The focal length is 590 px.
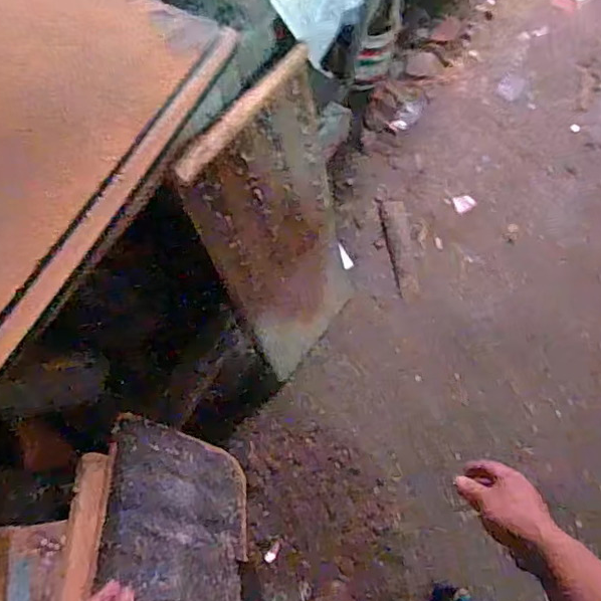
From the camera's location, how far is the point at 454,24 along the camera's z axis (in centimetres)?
185.4

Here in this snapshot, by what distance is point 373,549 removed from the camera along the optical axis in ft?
4.339

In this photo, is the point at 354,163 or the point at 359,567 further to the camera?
the point at 354,163

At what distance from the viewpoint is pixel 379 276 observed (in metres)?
1.603

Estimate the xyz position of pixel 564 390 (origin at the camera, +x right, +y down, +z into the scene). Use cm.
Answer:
(67.3, 22.9, 150.4)

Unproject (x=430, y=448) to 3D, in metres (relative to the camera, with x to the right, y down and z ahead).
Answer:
(0.304, 0.347, 1.380)

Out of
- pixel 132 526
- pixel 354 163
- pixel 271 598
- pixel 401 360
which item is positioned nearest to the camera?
pixel 132 526

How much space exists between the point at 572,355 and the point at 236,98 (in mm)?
1107

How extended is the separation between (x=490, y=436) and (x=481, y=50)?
1.185 m

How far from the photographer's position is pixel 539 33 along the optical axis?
185.2cm

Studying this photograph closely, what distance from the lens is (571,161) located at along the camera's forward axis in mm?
1743

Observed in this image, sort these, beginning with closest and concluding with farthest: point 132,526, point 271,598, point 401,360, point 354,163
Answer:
point 132,526
point 271,598
point 401,360
point 354,163

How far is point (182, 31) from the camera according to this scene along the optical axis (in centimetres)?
80.7

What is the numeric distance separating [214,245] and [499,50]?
52.62 inches

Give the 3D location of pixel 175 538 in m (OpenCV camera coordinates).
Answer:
(-0.237, 0.451, 1.119)

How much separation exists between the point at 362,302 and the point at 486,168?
1.919 ft

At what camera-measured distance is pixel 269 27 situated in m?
0.893

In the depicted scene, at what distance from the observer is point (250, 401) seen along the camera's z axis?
1377mm

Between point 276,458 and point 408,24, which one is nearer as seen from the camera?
point 276,458

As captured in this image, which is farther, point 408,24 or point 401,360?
point 408,24

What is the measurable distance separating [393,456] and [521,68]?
1.260m

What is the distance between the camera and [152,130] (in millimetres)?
786

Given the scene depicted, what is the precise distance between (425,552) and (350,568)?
0.170 meters
